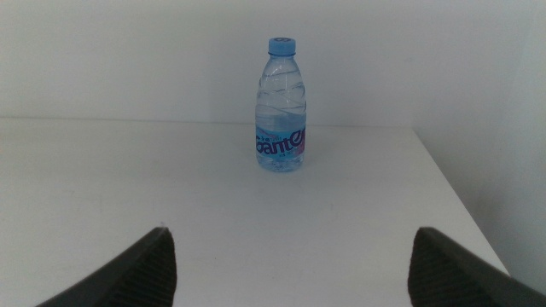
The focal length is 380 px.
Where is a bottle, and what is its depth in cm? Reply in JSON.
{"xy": [281, 103], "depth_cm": 47.5}
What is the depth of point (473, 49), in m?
0.582
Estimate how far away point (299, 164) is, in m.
0.523
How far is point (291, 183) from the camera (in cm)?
49.1
